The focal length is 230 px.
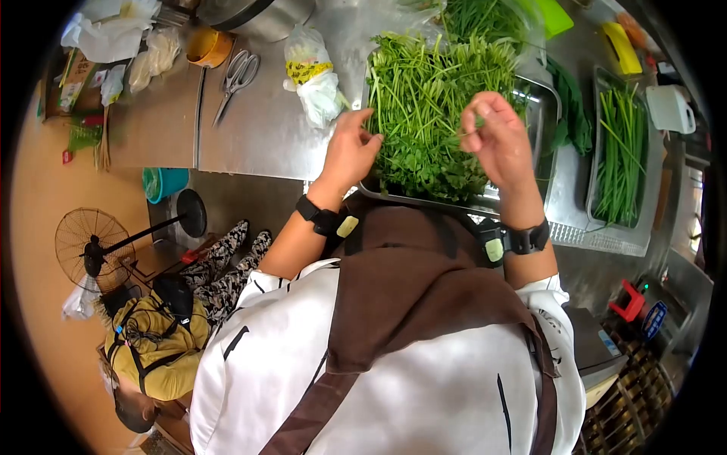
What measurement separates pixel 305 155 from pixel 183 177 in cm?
172.1

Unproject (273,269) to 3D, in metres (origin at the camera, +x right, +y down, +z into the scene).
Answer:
(-0.129, 0.069, 0.303)

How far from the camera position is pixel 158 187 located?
120.9 cm

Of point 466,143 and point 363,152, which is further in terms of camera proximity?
point 363,152

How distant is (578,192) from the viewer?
38.1cm

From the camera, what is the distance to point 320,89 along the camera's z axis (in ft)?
1.218

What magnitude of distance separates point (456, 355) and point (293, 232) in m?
0.253

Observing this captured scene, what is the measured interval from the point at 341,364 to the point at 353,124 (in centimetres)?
29.9

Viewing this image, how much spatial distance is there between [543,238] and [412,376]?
9.53 inches

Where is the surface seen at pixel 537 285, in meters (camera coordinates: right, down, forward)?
(0.242, 0.092, 0.253)

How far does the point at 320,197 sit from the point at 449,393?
270 mm

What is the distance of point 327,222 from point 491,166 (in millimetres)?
233

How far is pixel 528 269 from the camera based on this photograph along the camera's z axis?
27.5 cm

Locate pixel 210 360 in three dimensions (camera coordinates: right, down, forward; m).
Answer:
(-0.116, 0.105, 0.122)

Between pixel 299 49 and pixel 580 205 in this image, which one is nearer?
pixel 299 49

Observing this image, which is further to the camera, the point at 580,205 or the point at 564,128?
the point at 580,205

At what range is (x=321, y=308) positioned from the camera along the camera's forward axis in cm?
16.2

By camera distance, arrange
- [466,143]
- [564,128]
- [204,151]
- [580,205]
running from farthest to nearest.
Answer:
[204,151]
[580,205]
[564,128]
[466,143]

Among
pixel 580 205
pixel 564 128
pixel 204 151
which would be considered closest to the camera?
pixel 564 128

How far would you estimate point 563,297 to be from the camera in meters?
0.236

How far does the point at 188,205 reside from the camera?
1.525 meters

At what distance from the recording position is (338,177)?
1.023 ft

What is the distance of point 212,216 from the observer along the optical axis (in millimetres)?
1515
